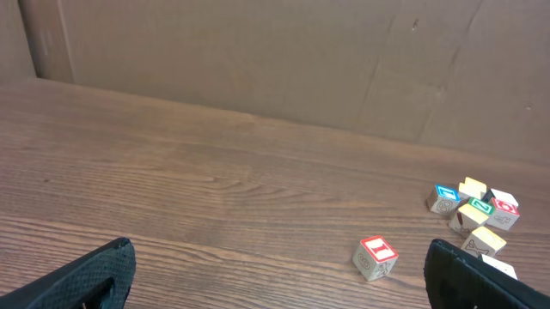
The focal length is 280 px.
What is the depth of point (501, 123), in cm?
59.7
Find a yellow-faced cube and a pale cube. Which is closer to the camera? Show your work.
Yellow-faced cube: pixel (484, 243), depth: about 32.4 cm
Pale cube: pixel (375, 257), depth: about 27.9 cm
Compare the depths: 27.9 < 32.4
Answer: pale cube
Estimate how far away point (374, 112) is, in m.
0.606
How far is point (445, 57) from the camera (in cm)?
53.9
